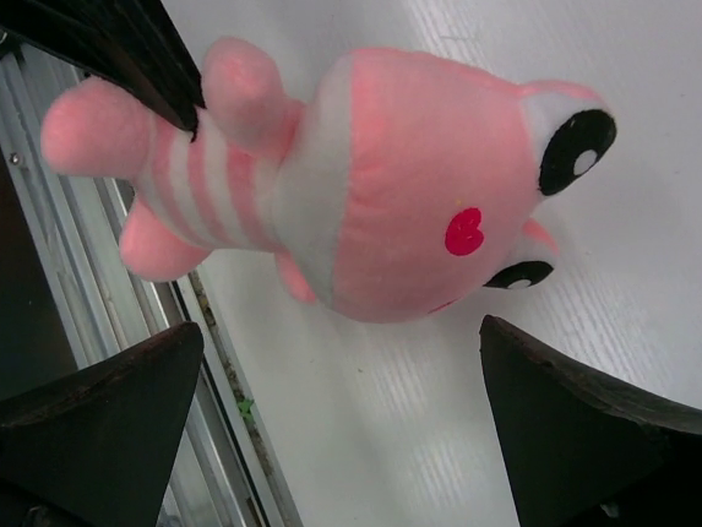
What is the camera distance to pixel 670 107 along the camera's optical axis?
9.90 inches

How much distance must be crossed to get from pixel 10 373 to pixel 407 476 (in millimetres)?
326

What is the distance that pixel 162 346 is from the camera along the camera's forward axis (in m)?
0.120

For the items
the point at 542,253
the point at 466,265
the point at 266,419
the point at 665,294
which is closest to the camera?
the point at 466,265

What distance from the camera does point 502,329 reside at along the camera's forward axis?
128 millimetres

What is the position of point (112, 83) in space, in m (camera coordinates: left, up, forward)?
(0.084, 0.063, 0.171)

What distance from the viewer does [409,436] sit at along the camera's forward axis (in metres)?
0.293

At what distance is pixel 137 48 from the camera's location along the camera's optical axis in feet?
0.488

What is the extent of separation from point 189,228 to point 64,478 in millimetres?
132

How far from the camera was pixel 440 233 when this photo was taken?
15.1 cm

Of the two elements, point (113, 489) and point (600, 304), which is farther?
point (600, 304)

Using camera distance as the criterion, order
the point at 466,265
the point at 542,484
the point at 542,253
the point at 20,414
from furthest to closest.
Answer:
the point at 542,253 → the point at 466,265 → the point at 542,484 → the point at 20,414

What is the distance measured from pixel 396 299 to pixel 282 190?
0.176 feet

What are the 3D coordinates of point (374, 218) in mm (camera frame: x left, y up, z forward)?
(-7, 13, 147)

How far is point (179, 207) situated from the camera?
7.51 inches

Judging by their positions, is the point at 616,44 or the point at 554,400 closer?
the point at 554,400

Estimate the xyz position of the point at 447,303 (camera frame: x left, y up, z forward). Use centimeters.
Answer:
(-3.5, -1.4, 17.4)

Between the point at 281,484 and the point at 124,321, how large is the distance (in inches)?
6.42

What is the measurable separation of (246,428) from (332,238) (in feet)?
0.751

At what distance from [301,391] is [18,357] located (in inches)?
9.61

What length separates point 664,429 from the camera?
0.064 m

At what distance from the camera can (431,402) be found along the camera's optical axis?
289 mm

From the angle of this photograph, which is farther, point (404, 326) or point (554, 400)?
point (404, 326)
